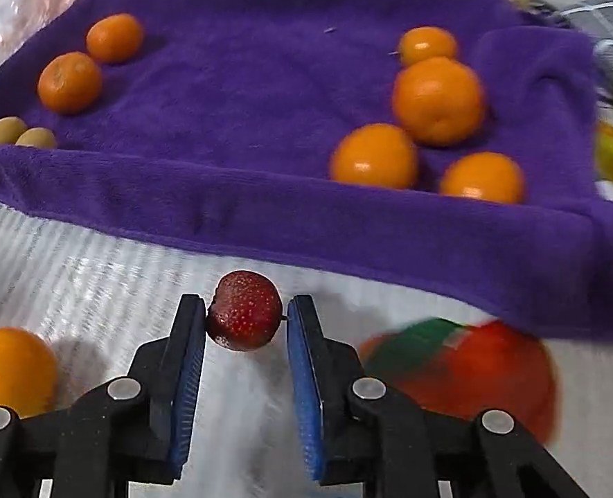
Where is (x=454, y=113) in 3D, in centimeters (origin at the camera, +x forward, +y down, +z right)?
(17.2, -5.7, 6.6)

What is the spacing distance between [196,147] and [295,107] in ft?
0.185

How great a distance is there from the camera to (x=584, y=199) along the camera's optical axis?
13.0 cm

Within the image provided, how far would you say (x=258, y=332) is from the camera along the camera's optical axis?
0.118 meters

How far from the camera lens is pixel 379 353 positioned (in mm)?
144

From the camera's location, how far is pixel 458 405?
13.1cm

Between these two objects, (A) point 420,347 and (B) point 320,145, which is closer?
(A) point 420,347

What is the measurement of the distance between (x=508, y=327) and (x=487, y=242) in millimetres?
36

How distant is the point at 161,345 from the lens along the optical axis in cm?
9.4

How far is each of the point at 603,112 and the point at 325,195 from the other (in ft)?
0.728

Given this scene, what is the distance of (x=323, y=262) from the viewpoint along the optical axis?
15.9 centimetres

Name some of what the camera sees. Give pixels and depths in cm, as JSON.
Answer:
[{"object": "small red fruit", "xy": [243, 312], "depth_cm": 11.7}, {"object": "purple towel", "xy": [294, 115], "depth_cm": 21.1}, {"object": "loose orange", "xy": [10, 370], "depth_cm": 11.2}]

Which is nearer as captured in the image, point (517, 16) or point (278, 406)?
point (278, 406)

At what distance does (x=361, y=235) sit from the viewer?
14.7cm

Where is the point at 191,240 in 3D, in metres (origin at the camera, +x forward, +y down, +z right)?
(0.167, -0.003, -0.046)

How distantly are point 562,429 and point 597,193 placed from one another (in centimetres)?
8.6

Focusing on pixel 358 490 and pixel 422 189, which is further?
pixel 422 189

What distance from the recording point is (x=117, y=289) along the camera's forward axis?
0.523 ft
